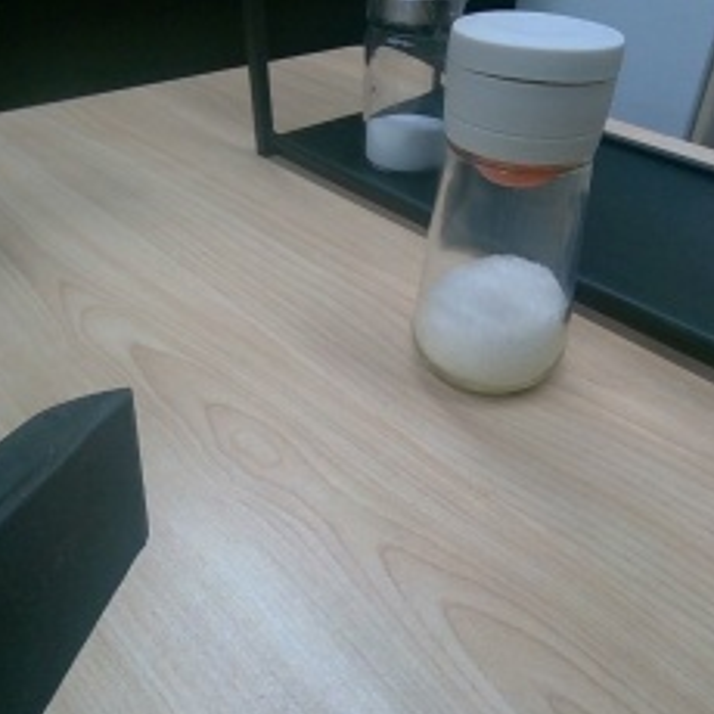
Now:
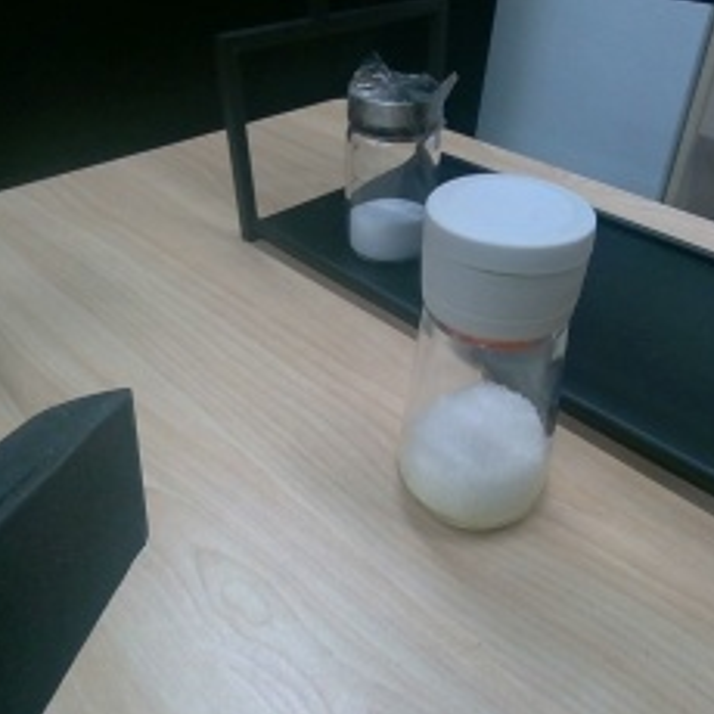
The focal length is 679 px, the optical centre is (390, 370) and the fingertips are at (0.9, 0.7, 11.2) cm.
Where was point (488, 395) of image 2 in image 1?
[506, 265]
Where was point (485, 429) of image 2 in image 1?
[503, 292]
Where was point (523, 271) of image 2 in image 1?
[549, 78]
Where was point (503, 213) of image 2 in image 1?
[530, 28]
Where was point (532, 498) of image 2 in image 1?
[549, 361]
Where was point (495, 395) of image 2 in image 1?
[513, 264]
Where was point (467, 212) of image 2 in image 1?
[493, 26]
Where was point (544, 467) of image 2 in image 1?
[562, 330]
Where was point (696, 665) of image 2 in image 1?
out of view
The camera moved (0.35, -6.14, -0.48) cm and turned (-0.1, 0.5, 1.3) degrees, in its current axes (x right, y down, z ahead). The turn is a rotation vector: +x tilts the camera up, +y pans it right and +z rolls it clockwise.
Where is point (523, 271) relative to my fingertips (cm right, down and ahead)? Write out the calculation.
In image 1: (549, 78)
Lens distortion: small
With the camera's turn undone = (549, 78) rotated by (0.1, -0.5, -1.3) degrees = (536, 74)
Parallax in y = 74 − 271 = -197 px
Pixels from centre = 74 − 370 = -296 px
Depth = (focal length × move down − pixels from centre × move ahead) ÷ parallax = (679 × (-6.14) − (-296) × (-0.48)) ÷ (-197) = (-4169.06 − 142.08) ÷ (-197) = -4311.14 ÷ (-197) = 21.9 cm
Right of the camera = (x − centre x) × depth ÷ focal length = (523 − 390) × 21.9 ÷ 679 = 4.3 cm
Down from the camera = (y − centre y) × depth ÷ focal length = (271 − 370) × 21.9 ÷ 679 = -3.2 cm
Offset = (right, down, depth) − fingertips = (4.3, -3.2, 21.9) − (0.9, 0.7, 11.2) = (3.4, -3.9, 10.7) cm
Between the fingers? no
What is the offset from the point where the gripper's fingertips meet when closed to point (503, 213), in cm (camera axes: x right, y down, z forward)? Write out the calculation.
In image 1: (530, 28)
Lens distortion: small
With the camera's turn undone = (530, 28) rotated by (0.1, -0.5, -1.3) degrees = (516, 24)
Parallax in y = 24 − 213 = -189 px
Pixels from centre = 24 − 370 = -346 px
Depth = (focal length × move down − pixels from centre × move ahead) ÷ parallax = (679 × (-6.14) − (-346) × (-0.48)) ÷ (-189) = (-4169.06 − 166.08) ÷ (-189) = -4335.14 ÷ (-189) = 22.9 cm
Right of the camera = (x − centre x) × depth ÷ focal length = (503 − 390) × 22.9 ÷ 679 = 3.8 cm
Down from the camera = (y − centre y) × depth ÷ focal length = (213 − 370) × 22.9 ÷ 679 = -5.3 cm
Offset = (right, down, depth) − fingertips = (3.8, -5.3, 22.9) − (0.9, 0.7, 11.2) = (2.9, -6.0, 11.7) cm
Between the fingers? no
